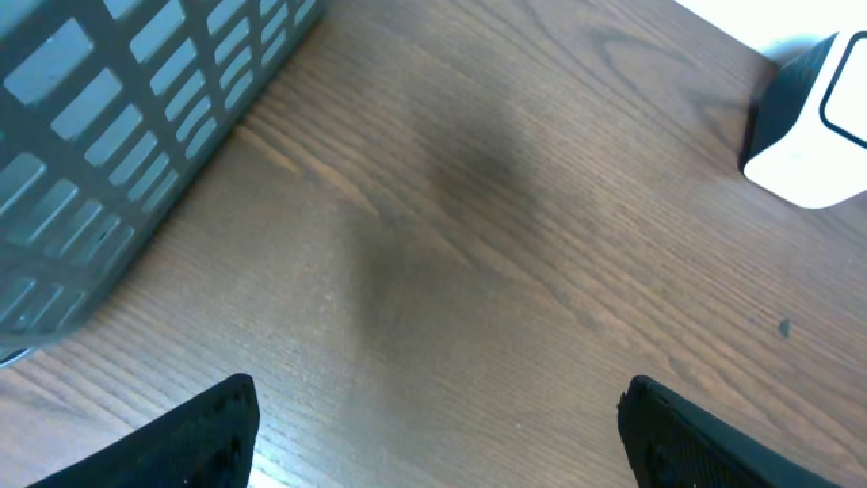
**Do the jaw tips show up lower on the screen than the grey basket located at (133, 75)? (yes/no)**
Yes

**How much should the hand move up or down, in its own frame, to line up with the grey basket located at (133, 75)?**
0.058 m up

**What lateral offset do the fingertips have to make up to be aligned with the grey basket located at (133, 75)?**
0.108 m left

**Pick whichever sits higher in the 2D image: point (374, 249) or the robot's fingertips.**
Point (374, 249)

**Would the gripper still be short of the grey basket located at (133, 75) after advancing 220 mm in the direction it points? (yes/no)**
No

